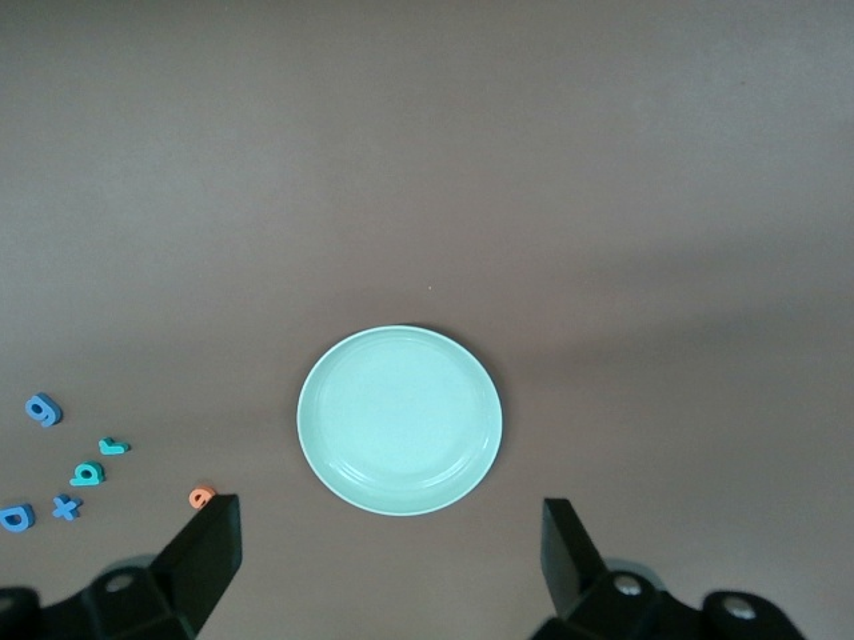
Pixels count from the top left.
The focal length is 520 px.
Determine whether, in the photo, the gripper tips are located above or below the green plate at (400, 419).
In the photo, the gripper tips are below the green plate at (400, 419).

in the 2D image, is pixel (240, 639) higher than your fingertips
No.

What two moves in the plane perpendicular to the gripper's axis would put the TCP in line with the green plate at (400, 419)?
You'd move 1.5 centimeters to the left and 7.9 centimeters down.

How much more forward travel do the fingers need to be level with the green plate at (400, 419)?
I'd say 35.0 centimeters.

